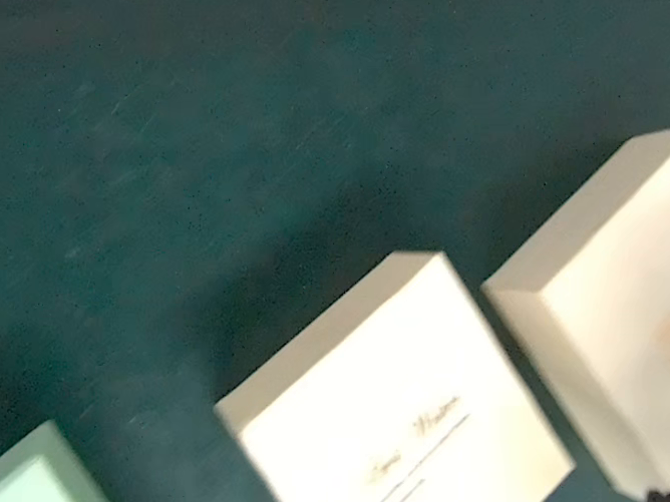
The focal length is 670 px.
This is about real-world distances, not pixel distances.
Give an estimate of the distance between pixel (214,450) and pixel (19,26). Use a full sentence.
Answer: Pixel (214,450) and pixel (19,26) are 14.0 cm apart.
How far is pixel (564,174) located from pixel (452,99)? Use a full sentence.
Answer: Between pixel (564,174) and pixel (452,99), the distance is 5.5 cm.
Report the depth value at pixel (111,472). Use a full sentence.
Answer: Pixel (111,472) has a depth from the camera of 21.4 cm.
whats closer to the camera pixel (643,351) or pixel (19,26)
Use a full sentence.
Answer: Between pixel (643,351) and pixel (19,26), the one closer to the camera is pixel (19,26).
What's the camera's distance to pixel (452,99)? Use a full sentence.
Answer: Looking through the camera, pixel (452,99) is about 25.3 cm away.
